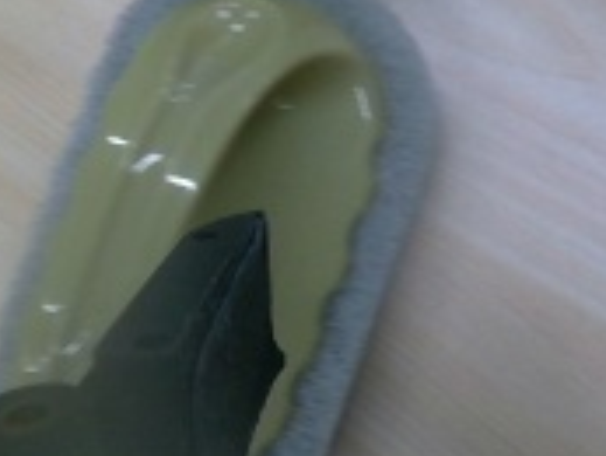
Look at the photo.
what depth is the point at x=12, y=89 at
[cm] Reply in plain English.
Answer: The z-distance from the camera to the point at x=12, y=89 is 21 cm.
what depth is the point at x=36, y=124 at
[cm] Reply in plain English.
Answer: The z-distance from the camera to the point at x=36, y=124 is 21 cm.
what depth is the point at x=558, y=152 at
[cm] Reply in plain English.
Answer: The z-distance from the camera to the point at x=558, y=152 is 18 cm.
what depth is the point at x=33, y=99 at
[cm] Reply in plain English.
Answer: The z-distance from the camera to the point at x=33, y=99 is 21 cm.
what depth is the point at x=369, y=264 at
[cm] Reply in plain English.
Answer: The z-distance from the camera to the point at x=369, y=264 is 16 cm.
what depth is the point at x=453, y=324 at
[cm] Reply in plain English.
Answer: The z-distance from the camera to the point at x=453, y=324 is 18 cm.
